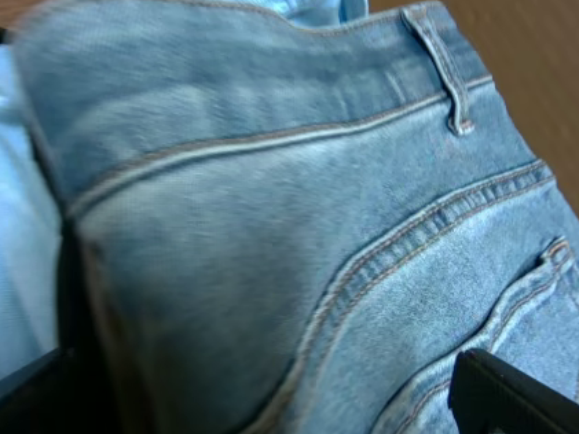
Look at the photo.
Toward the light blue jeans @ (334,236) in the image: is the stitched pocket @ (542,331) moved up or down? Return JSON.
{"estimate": "up"}
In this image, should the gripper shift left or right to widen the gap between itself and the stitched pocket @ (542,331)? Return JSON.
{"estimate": "left"}
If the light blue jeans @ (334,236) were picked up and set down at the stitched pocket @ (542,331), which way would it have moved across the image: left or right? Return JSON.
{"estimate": "right"}
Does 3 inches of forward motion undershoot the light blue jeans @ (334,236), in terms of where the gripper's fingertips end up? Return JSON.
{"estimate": false}
